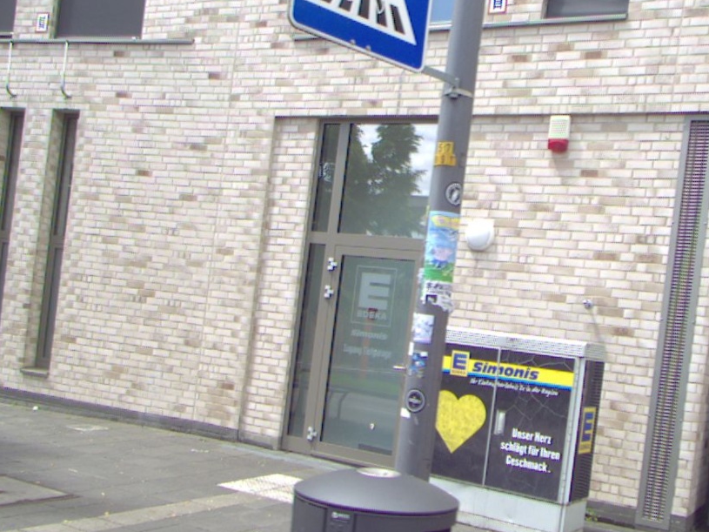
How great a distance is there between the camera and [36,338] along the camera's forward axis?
11378mm

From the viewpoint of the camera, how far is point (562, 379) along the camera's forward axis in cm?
653

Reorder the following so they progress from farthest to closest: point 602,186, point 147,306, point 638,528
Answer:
point 147,306 → point 602,186 → point 638,528

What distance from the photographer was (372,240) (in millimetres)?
9297

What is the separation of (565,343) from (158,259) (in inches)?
202

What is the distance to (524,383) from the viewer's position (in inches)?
265

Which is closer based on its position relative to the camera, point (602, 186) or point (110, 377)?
point (602, 186)

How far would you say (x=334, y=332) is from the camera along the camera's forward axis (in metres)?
9.43

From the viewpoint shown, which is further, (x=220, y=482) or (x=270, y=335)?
(x=270, y=335)

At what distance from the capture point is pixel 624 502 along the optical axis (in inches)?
295

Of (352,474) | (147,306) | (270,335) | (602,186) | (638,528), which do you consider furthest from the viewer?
(147,306)

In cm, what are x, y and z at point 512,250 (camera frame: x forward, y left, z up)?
(841, -157, 14)

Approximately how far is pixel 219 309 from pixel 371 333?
1.97 metres

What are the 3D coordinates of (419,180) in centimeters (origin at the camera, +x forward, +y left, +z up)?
(1045, -79, 98)

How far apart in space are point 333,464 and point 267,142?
3.62m

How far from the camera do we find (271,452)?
9.42m

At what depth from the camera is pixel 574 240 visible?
26.5 ft

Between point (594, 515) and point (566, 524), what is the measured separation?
139 cm

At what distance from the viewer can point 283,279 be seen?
9808 mm

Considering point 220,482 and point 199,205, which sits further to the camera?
point 199,205

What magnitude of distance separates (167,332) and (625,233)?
550 cm

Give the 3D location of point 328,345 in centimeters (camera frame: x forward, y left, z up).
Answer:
(945, 28, -85)

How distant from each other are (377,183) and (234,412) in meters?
3.25
